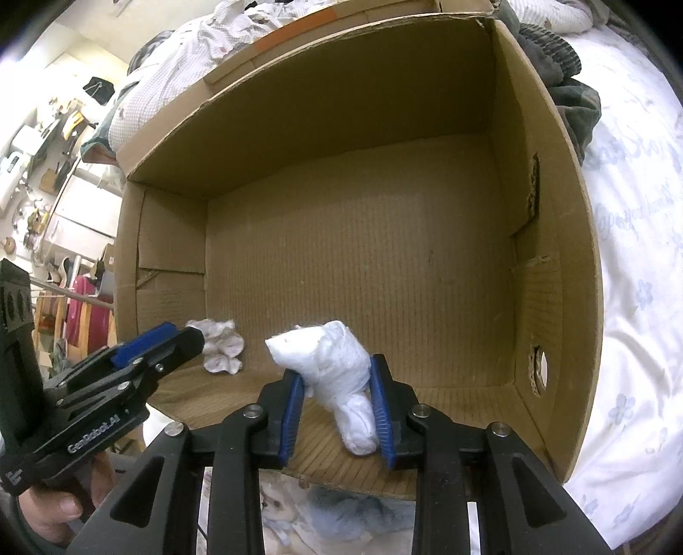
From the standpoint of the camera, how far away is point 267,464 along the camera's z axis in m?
0.06

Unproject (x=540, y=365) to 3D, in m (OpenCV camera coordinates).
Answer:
(0.093, 0.032, 0.092)

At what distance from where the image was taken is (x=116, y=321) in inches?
6.11

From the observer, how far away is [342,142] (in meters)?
0.17

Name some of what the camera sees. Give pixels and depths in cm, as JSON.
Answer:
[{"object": "rolled white cloth", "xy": [337, 372], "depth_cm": 10.2}, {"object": "open cardboard box", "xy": [555, 265], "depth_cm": 7.3}]

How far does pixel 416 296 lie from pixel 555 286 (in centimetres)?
9.2

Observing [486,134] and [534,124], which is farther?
[486,134]

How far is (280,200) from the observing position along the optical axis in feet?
0.68

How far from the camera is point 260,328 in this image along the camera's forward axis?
0.696 ft

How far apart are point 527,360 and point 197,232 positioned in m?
0.29

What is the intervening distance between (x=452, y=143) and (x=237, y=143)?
14.9cm

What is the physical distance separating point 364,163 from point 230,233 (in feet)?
0.46

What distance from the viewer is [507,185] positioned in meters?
0.12

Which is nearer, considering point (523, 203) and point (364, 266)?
point (523, 203)

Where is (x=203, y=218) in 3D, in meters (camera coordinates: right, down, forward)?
(-0.144, -0.082, 0.242)

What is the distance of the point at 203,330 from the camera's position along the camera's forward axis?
18.8 cm

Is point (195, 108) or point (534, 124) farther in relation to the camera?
point (195, 108)

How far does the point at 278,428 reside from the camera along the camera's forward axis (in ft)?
0.23
